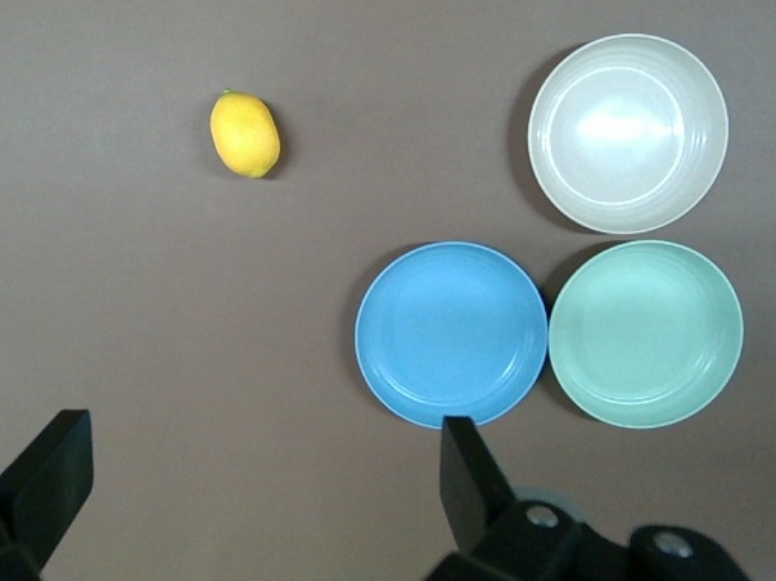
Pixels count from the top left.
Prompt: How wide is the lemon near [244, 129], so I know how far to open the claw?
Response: It's about 6.2 centimeters across.

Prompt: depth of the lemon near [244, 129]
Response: 55.1 centimeters from the camera.

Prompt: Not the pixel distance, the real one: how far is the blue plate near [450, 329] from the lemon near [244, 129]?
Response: It comes to 30.0 centimeters.

